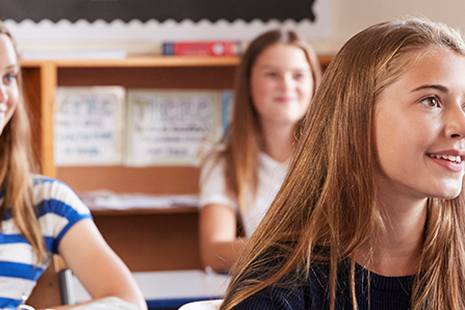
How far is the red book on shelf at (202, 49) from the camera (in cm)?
476.6
